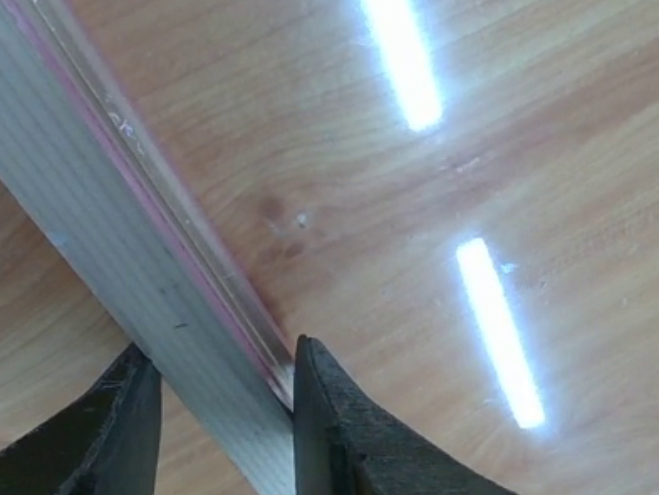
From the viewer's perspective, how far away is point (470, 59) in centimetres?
13.8

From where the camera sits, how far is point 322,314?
0.515 feet

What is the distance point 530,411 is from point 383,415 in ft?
0.341

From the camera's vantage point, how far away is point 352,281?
0.155 metres

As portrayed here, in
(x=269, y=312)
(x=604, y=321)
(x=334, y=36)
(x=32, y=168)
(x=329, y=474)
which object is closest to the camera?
(x=329, y=474)

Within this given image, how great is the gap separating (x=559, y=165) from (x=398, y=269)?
3.9 centimetres

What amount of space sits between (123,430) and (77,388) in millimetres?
60

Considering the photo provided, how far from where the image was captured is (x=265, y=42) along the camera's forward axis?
123 millimetres

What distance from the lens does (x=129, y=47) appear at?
11.6 centimetres

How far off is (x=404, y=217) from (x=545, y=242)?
1.41 inches

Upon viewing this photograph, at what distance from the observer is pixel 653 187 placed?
0.168 meters

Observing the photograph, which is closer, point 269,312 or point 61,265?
point 61,265

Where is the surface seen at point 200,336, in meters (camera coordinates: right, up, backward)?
(-0.023, -0.016, -0.128)

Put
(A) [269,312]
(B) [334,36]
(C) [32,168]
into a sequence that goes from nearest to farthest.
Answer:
1. (C) [32,168]
2. (B) [334,36]
3. (A) [269,312]

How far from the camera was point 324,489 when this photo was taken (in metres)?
0.089

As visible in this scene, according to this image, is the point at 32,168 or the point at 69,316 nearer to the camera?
the point at 32,168

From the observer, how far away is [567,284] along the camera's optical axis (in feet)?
0.575

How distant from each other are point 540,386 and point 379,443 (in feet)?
0.363

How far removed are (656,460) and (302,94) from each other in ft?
0.539

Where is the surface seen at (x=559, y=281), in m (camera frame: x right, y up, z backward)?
(0.052, -0.008, -0.174)

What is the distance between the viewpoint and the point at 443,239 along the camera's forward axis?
6.19 inches

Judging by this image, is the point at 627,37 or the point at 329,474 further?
the point at 627,37

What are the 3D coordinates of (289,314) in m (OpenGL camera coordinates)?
(-0.009, -0.014, -0.154)
